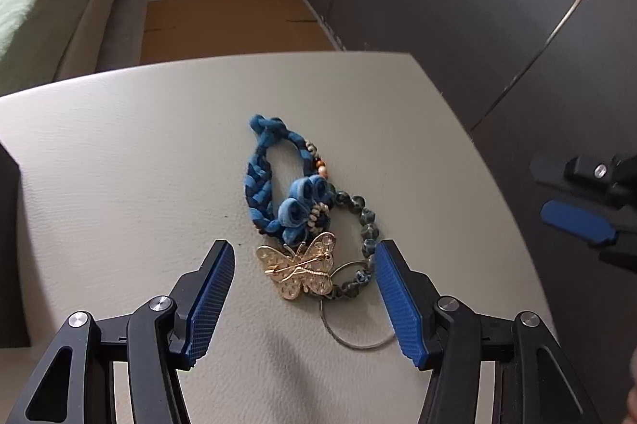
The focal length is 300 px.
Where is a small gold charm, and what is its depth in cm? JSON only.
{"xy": [304, 269], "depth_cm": 13.6}
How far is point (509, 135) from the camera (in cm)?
49.6
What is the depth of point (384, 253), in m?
0.105
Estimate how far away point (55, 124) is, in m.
0.151
